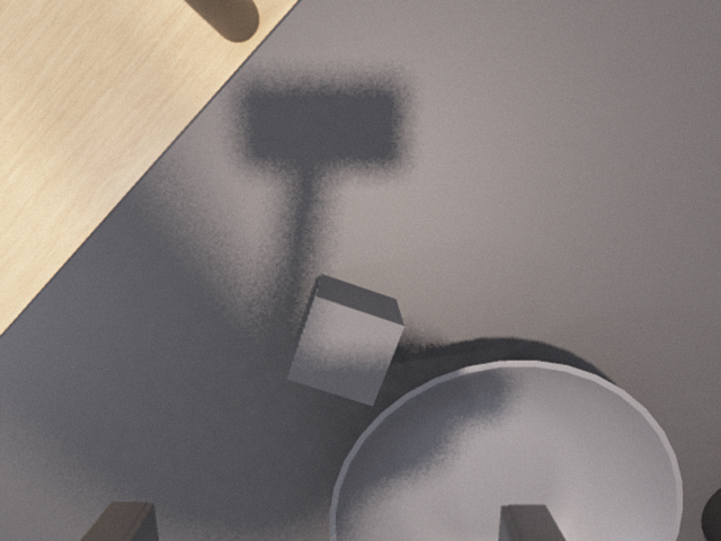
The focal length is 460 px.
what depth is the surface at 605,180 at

22.8 cm.

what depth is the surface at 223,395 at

25.3 cm.

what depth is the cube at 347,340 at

20.3 cm.

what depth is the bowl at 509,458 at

25.9 cm.

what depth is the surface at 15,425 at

25.6 cm.

